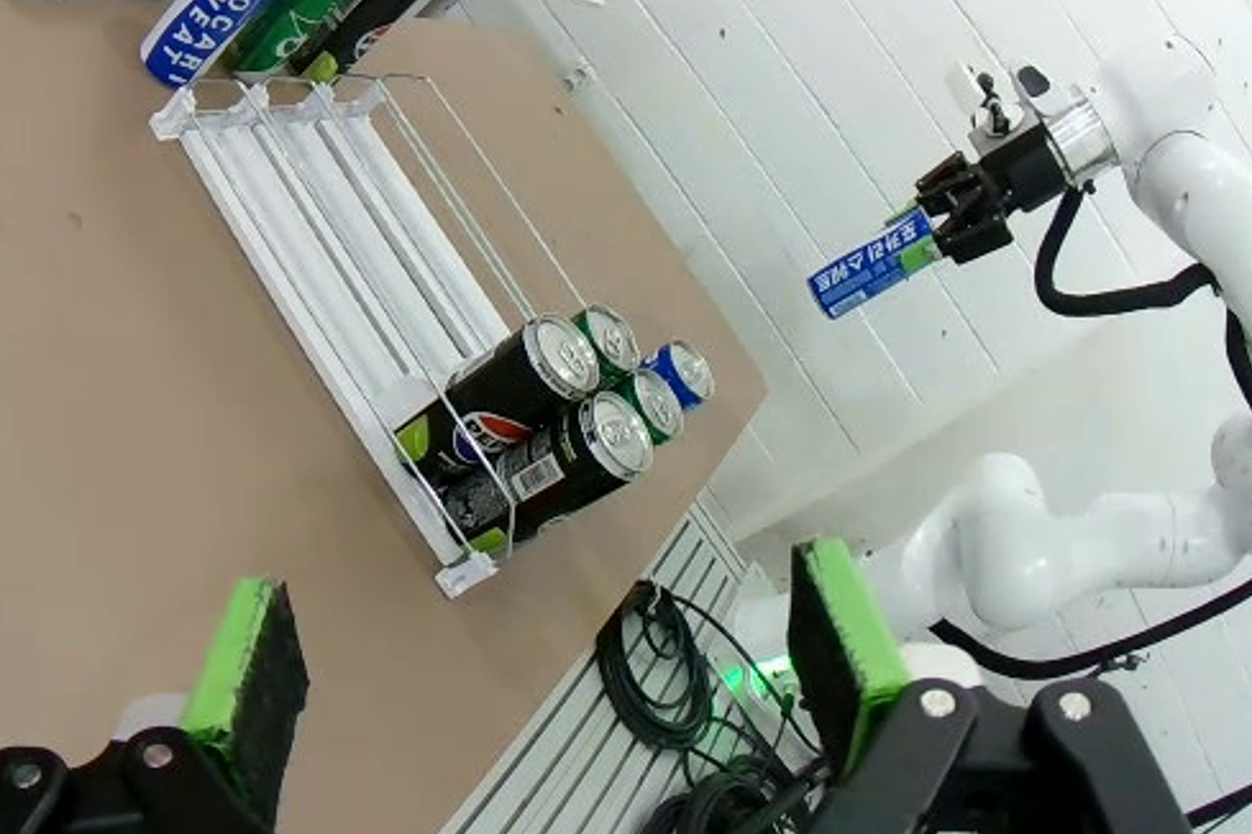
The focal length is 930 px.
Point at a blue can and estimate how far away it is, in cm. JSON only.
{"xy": [679, 364], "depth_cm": 66.9}
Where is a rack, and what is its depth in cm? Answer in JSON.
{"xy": [359, 267], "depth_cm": 67.2}
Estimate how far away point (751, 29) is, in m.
2.055
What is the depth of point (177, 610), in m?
0.416
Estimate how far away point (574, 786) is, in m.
0.740
